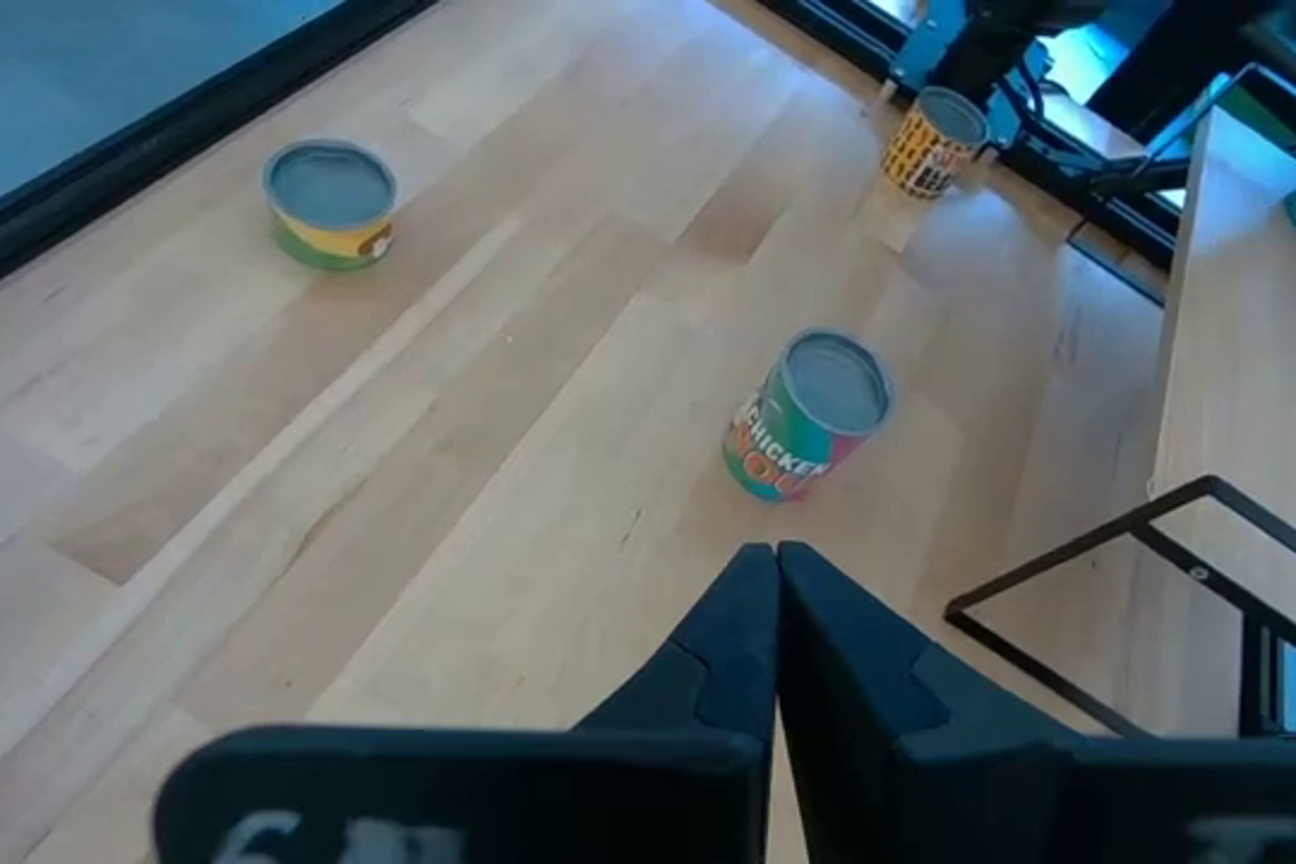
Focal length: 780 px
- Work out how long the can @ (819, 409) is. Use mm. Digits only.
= 100
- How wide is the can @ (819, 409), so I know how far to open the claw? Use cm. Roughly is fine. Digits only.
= 6
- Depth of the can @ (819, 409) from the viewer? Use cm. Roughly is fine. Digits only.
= 39
